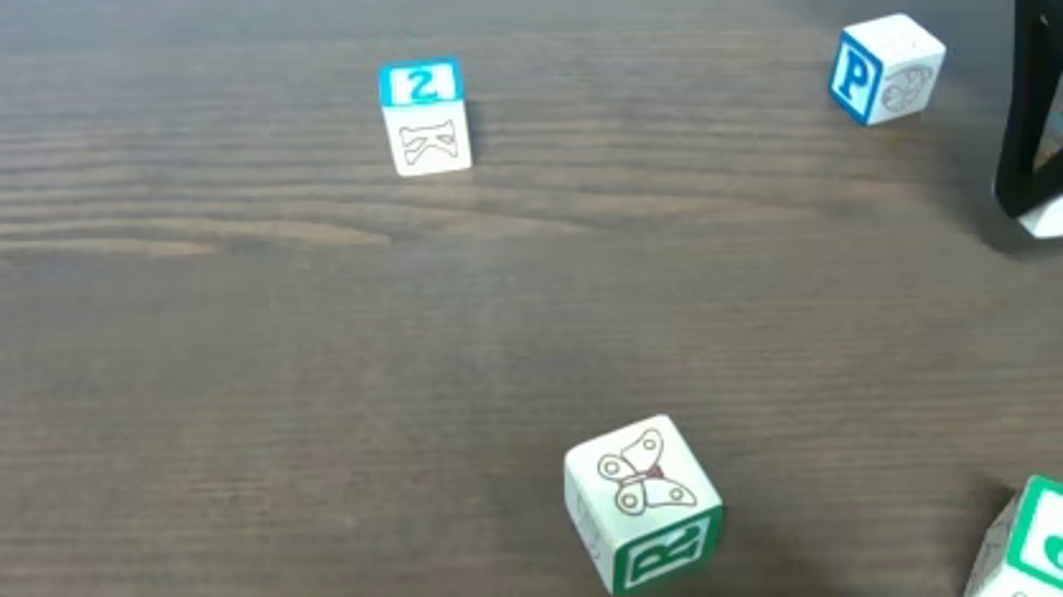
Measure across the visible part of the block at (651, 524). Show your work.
True span ≈ 3.9 cm
Endpoints: (615, 433), (672, 575)
Apparent span = √((672 - 615)² + (575 - 433)²) = 153 px
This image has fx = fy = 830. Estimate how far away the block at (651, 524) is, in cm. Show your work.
Distance = focal length × true span / apparent span = 830 × 3.9 / 153 = 21.2 cm
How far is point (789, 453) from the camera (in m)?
0.244
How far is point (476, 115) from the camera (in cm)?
34.4
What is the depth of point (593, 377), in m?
0.261
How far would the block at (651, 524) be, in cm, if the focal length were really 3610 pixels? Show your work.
Distance = focal length × true span / apparent span = 3610 × 3.9 / 153 = 92.0 cm
